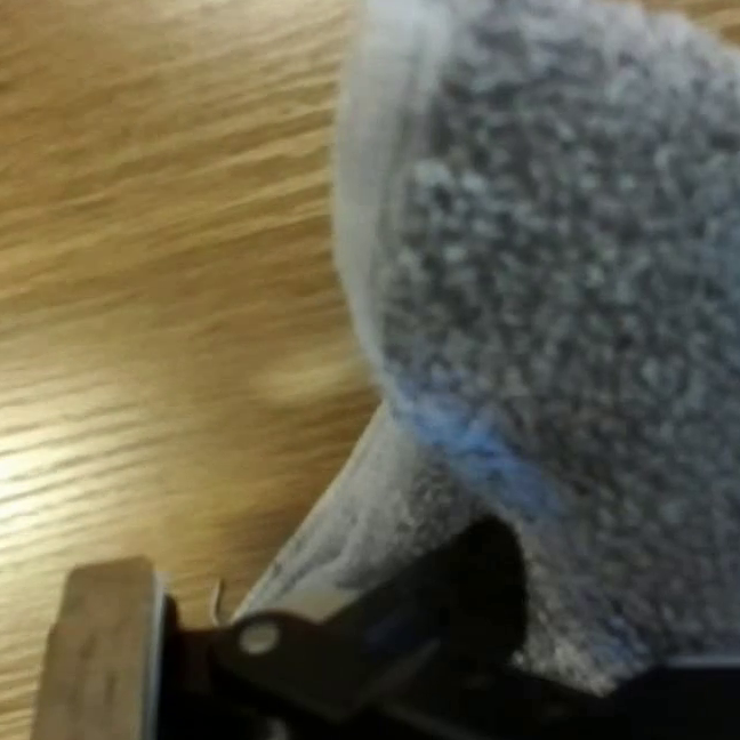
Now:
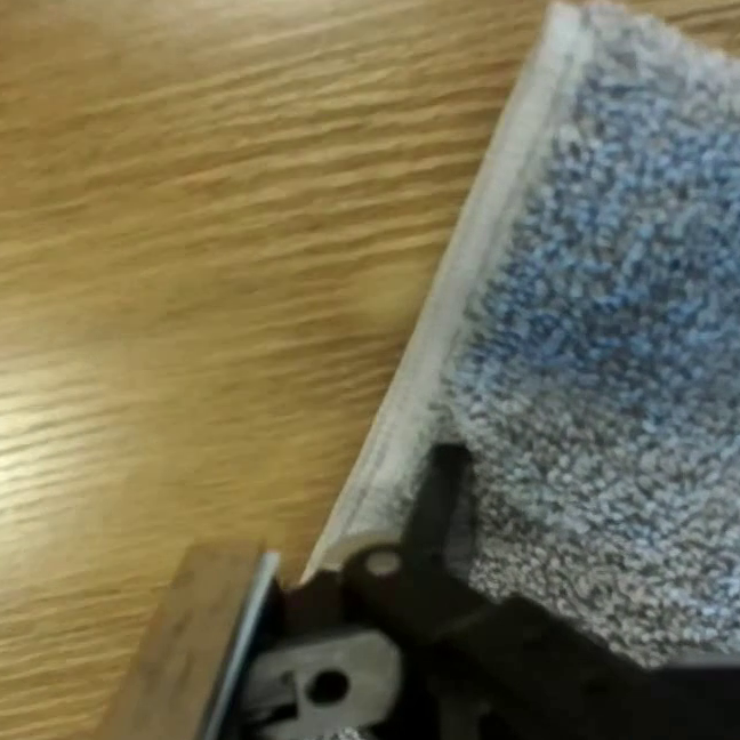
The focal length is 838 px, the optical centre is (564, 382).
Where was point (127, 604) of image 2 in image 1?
hidden
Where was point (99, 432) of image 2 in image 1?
[135, 467]
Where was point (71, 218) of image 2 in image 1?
[98, 214]
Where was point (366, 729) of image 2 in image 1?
on the gripper
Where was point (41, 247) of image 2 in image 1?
[64, 250]
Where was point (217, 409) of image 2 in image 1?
[273, 436]
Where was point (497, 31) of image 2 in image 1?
out of view
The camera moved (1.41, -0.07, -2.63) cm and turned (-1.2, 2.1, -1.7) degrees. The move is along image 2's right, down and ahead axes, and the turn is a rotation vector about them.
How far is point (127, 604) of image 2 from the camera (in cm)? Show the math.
Match in image 1: hidden, so can't triangulate
Estimated depth ~ 17.2 cm
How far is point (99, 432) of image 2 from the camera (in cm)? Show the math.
Match in image 1: (135, 467)
Lens distortion: small
With the camera's turn undone = (135, 467) rotated by (1.2, -2.1, 1.7) degrees = (94, 437)
Disparity in x = 94 - 99 = -5 px, too small to triangulate
Estimated depth ~ 15.9 cm
